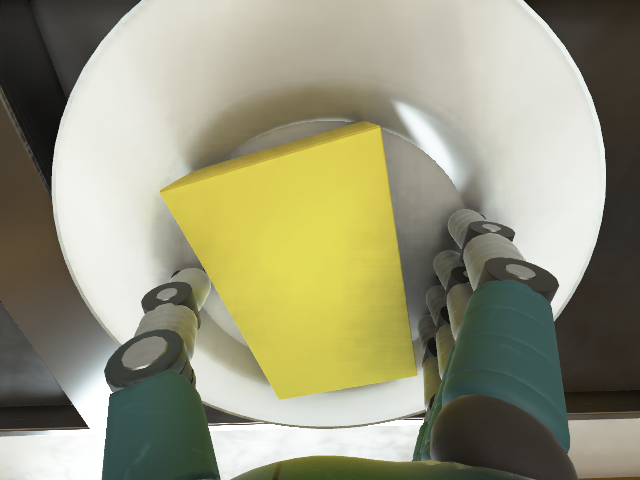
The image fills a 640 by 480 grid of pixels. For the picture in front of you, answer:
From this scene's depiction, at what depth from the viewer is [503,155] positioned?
0.358 ft

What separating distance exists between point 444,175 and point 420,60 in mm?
50

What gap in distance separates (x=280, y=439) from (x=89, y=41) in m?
0.42

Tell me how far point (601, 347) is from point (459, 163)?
0.29 meters

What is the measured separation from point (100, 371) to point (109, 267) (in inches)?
5.20

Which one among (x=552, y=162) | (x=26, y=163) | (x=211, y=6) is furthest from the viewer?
(x=26, y=163)

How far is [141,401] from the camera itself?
72 mm

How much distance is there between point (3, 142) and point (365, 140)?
17.7 cm

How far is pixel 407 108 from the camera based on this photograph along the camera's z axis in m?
0.10

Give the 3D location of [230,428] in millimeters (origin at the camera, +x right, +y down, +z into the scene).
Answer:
(-91, 192, 264)

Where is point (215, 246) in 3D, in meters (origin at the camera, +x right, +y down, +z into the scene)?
(-0.041, 0.003, 0.103)

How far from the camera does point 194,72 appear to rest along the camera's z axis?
9.5cm

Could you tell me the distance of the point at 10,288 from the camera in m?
0.17

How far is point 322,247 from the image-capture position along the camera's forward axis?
10.4cm

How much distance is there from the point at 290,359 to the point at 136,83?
0.14 m

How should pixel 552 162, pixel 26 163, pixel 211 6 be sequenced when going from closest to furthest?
pixel 211 6 → pixel 552 162 → pixel 26 163

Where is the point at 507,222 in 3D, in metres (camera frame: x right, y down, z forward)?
(0.089, -0.008, 0.124)

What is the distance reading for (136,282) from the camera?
13.7cm

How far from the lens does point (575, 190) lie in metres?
0.11

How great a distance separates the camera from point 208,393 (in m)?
0.18

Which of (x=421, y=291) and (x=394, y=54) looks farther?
(x=421, y=291)

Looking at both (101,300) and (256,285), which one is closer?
(256,285)

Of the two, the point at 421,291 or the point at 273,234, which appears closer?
the point at 273,234
